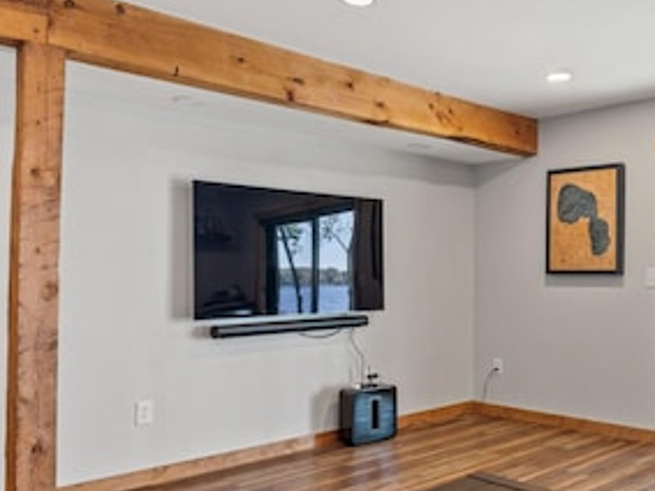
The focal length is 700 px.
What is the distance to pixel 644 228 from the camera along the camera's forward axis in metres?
4.52

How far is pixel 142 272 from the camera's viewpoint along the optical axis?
169 inches

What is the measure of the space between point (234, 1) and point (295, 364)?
250 cm

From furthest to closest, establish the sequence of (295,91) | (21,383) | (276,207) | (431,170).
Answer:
(431,170)
(276,207)
(295,91)
(21,383)

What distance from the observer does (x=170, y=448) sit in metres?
4.35

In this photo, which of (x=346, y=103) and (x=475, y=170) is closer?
(x=346, y=103)

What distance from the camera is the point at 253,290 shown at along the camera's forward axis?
15.0 feet

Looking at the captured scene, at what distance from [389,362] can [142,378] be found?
1.82 meters

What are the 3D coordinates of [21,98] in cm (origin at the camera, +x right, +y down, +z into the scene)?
(-117, -59, 313)

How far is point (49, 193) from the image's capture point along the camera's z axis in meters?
3.20

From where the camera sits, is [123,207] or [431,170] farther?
[431,170]

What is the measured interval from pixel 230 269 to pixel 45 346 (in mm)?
1434

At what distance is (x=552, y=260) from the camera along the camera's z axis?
514cm

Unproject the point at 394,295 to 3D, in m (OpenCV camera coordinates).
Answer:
(0.53, 0.38, 5.39)

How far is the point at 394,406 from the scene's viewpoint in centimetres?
501

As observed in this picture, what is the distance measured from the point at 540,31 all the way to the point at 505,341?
293cm

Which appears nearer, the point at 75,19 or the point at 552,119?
the point at 75,19

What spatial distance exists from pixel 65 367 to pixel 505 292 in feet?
10.3

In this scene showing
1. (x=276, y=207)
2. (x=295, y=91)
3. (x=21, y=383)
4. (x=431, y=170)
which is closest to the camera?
(x=21, y=383)

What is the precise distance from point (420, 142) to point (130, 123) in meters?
1.85

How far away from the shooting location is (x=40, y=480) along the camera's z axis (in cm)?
319

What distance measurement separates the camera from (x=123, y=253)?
4.25 metres

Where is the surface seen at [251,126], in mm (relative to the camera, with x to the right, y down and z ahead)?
(-449, -763, 4704)
